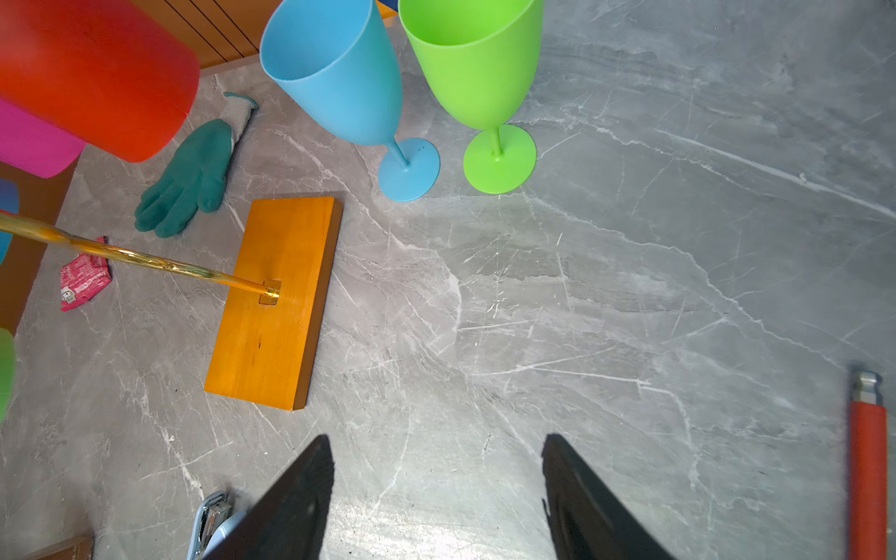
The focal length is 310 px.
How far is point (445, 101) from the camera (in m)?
0.216
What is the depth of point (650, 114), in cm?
29.2
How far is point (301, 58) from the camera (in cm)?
23.8
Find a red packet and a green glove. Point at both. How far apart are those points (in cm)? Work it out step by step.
Red packet: pixel (85, 275), depth: about 46.5 cm
Green glove: pixel (188, 189), depth: about 44.2 cm
Difference in the image plane: about 20.6 cm
Depth difference = 46.5 - 44.2 = 2.3 cm
Total distance = sqrt(difference in the image plane^2 + depth difference^2) = sqrt(20.6^2 + 2.3^2) = 20.7 cm
